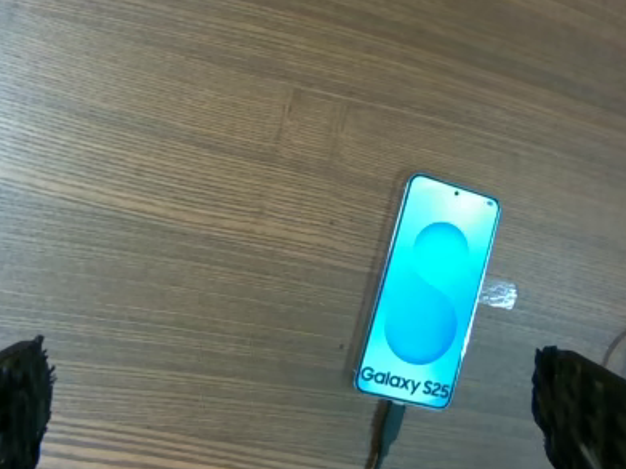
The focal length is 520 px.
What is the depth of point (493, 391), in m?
0.36
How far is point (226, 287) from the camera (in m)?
0.32
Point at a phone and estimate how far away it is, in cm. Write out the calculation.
Position in the image: (449, 218)
Edges: (400, 400), (458, 185)
Size in the image = sqrt((458 - 400)**2 + (400 - 185)**2) = 223 px
Real size ~ 14.6 cm
Depth = focal length * real size / size in the image = 520 * 14.6 / 223 = 34.0 cm
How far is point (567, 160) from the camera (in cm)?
37.9
